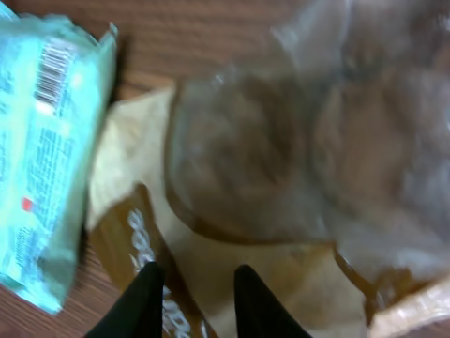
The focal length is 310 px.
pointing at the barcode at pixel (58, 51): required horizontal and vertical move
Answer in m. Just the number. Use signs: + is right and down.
-0.059, -0.063
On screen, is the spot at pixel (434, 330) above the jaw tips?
no
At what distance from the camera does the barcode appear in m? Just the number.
0.119
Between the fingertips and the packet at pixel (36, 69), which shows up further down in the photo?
the fingertips
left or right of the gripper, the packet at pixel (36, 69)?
left
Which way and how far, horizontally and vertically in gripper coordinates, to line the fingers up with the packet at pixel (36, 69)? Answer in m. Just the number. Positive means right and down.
-0.069, -0.056
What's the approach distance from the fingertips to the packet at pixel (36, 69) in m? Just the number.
0.055
